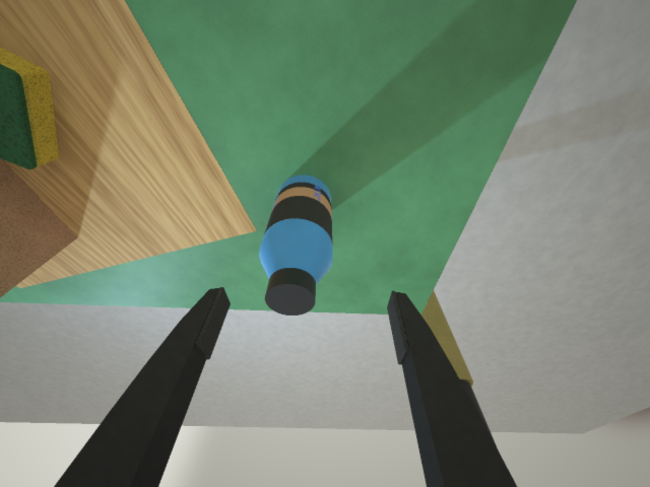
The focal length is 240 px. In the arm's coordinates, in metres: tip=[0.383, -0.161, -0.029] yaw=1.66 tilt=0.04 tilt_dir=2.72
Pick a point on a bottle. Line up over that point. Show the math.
Bottle: pixel (298, 245)
Going straight down, the gripper lands at: (311, 247)
Offset right in the picture ~ -0.009 m
Offset up in the picture ~ 0.003 m
Picture right, in the arm's axes = (cos(yaw), sin(yaw)) = (cos(1.66), sin(1.66)) = (-0.089, 0.996)
Picture up, in the arm's axes = (-sin(yaw), cos(yaw)) = (-0.996, -0.089)
Move = offset right * picture right + offset up * picture up = -0.009 * (-0.089, 0.996) + 0.003 * (-0.996, -0.089) = (-0.002, -0.009) m
Goal = tip + move = (0.383, -0.161) + (-0.002, -0.009) = (0.381, -0.170) m
Length of the move = sqrt((-0.002)**2 + (-0.009)**2) = 0.009 m
Lined up before the move (within 0.02 m)? 0.009 < 0.02, so yes
